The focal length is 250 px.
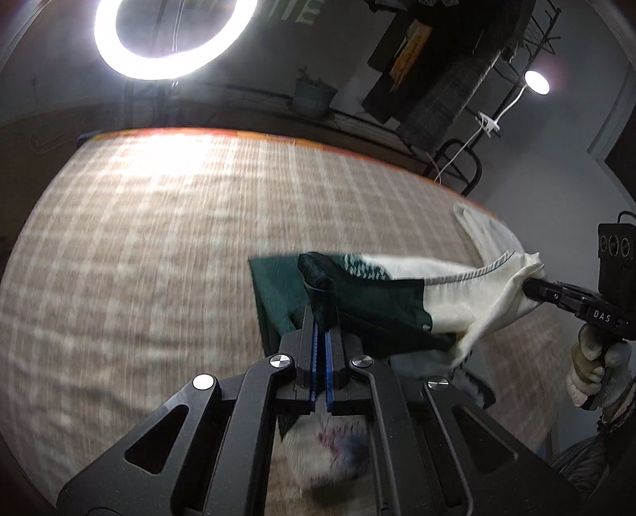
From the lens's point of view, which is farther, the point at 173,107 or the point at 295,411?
the point at 173,107

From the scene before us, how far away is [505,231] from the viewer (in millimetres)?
516

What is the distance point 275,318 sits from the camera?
19.7 centimetres

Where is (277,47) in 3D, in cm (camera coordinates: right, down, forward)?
(-17.9, -88.9, 76.4)

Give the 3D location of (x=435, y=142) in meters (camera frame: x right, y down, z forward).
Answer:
(0.384, -0.363, 0.677)

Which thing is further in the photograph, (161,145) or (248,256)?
(161,145)

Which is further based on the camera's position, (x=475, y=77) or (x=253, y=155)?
(x=475, y=77)

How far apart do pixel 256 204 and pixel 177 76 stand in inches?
10.72

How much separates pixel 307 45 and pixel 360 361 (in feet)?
3.97

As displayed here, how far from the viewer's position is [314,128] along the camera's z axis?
753 millimetres

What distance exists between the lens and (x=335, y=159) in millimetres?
419

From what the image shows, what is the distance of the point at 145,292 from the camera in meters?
0.18

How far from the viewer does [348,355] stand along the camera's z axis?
0.286 feet

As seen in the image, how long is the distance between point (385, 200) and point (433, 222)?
10.8cm

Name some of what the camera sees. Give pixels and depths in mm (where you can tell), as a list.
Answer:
- shirt [382,309]
- checked blanket [159,246]: 213 mm

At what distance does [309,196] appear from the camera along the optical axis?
1.073ft

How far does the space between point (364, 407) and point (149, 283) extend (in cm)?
21.1

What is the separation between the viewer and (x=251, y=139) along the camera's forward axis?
37.9 cm
